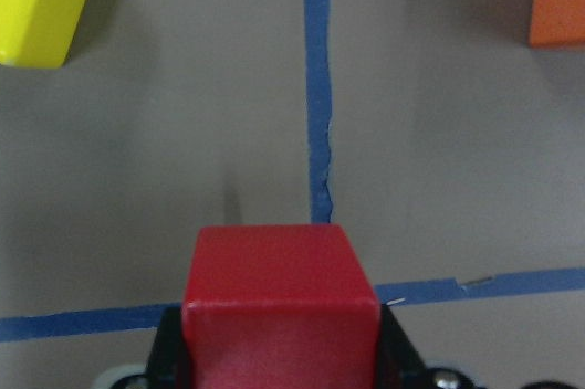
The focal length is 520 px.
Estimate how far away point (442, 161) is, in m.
0.224
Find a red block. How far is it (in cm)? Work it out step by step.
Pixel: (281, 305)
Opposite edges: (183, 319), (378, 319)
Size in the image = 378 - 183 = 195 px
True size: about 5.2 cm
Distance = focal length * true size / size in the image = 520 * 5.2 / 195 = 13.9 cm
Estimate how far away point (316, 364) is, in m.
0.139
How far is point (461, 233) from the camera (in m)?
0.229
